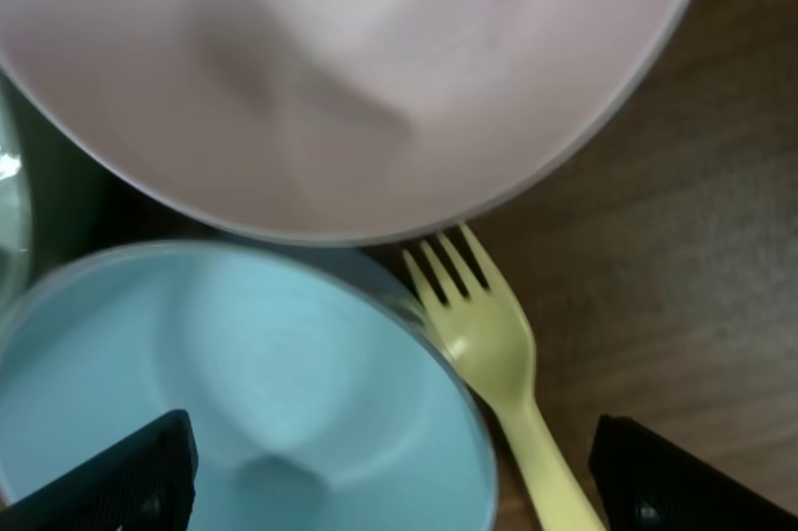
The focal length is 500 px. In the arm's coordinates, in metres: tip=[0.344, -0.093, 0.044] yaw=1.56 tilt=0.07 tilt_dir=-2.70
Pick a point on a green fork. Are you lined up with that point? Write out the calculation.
Green fork: at (481, 330)
Spot straight below the gripper: (413, 304)
Error right in the image ≈ 0.020 m
Error up in the image ≈ -0.007 m
Image right, in the arm's axes = (cos(yaw), sin(yaw)) = (cos(1.56), sin(1.56)) = (0.011, 1.000)
Image up, in the arm's axes = (-sin(yaw), cos(yaw)) = (-1.000, 0.011)
Move = error right × image right + error up × image up = 0.020 × (0.011, 1.000) + (-0.007) × (-1.000, 0.011) = (0.007, 0.020) m
Goal = tip + move = (0.344, -0.093) + (0.007, 0.020) = (0.351, -0.073) m
Distance to move = √(0.007² + 0.020²) = 0.021 m
Lined up (within 0.02 m)? 0.021 ≥ 0.02, so no
